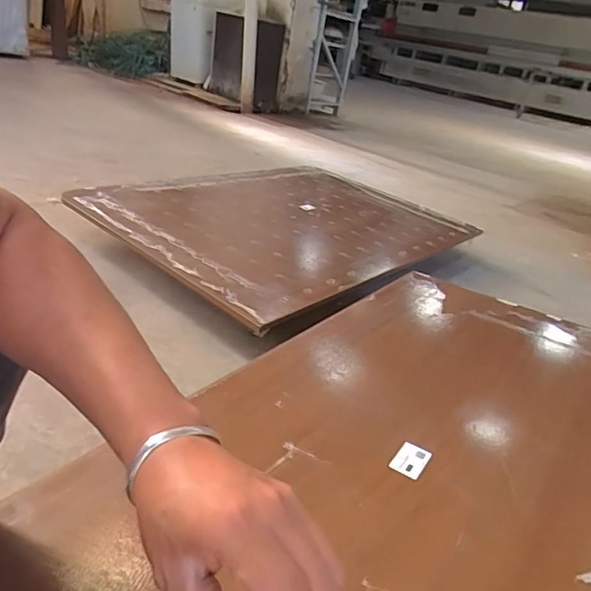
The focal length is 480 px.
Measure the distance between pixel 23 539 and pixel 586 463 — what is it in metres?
0.741

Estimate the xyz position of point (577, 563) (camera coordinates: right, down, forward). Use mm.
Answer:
(320, 304, 547)

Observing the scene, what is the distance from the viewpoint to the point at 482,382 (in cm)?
85.6

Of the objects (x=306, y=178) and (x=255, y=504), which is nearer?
(x=255, y=504)

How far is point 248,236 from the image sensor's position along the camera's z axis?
1.419m

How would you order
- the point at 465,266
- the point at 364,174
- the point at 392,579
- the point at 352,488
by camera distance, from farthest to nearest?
the point at 364,174 > the point at 465,266 > the point at 352,488 > the point at 392,579

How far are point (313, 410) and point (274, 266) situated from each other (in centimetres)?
60.2

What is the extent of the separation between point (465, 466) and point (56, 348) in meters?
0.577

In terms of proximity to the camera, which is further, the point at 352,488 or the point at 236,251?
the point at 236,251

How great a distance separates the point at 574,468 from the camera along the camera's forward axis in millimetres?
686

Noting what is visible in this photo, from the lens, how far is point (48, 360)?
13.27 inches

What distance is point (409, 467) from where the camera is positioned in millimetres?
672

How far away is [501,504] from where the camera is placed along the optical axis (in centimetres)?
62.8

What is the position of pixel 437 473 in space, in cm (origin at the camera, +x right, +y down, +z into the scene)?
(19.8, 24.9, 67.5)

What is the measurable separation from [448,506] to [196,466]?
0.472 meters

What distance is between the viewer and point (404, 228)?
1.733 m

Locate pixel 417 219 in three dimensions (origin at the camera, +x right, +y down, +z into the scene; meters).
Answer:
(0.466, -0.290, 1.842)

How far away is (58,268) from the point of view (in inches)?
13.66

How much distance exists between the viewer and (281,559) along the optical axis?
0.227m

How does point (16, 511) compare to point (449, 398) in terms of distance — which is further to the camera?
point (449, 398)

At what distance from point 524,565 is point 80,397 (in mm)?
516

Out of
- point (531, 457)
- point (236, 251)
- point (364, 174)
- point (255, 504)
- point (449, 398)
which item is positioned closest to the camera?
point (255, 504)

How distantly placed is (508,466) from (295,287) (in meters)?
0.665
